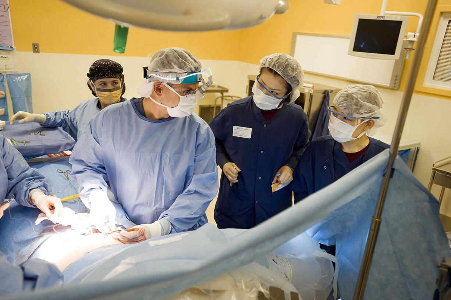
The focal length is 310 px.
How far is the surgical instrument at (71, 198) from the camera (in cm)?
165.2
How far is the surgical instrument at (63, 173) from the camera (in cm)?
202.7
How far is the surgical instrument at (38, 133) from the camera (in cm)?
242.0
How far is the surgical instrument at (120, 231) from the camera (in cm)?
133.1
